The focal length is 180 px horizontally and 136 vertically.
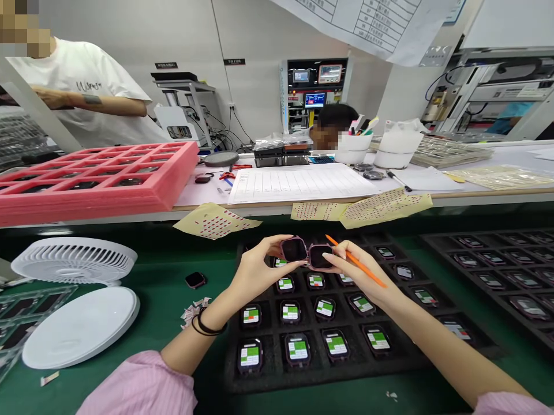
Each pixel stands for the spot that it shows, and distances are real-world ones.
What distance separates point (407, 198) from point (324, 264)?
0.828 ft

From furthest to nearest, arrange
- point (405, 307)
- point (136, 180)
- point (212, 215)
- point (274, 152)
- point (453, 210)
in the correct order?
point (453, 210), point (274, 152), point (212, 215), point (136, 180), point (405, 307)

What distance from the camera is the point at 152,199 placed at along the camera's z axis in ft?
0.98

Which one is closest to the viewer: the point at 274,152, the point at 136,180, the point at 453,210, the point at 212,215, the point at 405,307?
the point at 405,307

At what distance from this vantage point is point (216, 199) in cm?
38.2

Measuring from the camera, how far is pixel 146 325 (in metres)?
0.37

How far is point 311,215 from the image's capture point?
39.7 centimetres

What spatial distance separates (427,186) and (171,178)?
52.7 centimetres

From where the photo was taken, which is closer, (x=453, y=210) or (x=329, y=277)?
(x=329, y=277)

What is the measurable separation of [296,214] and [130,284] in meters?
0.46

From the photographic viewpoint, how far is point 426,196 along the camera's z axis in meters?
0.37

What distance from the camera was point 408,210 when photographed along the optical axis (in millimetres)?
397

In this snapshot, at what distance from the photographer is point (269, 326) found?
0.33 m

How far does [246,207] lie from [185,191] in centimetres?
15.8

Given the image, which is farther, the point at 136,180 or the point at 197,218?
the point at 197,218

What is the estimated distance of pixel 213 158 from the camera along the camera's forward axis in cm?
59.4

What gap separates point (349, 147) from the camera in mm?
531

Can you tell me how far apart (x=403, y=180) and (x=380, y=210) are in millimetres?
113

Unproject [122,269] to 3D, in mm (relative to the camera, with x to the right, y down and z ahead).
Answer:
(-316, 169, 374)

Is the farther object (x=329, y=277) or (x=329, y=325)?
(x=329, y=277)

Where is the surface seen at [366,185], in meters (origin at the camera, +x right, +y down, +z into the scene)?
(0.193, -0.062, 0.396)

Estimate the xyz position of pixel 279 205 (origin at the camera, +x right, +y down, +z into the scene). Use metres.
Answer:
(0.005, -0.004, 0.369)

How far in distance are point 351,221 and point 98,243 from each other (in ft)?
1.67
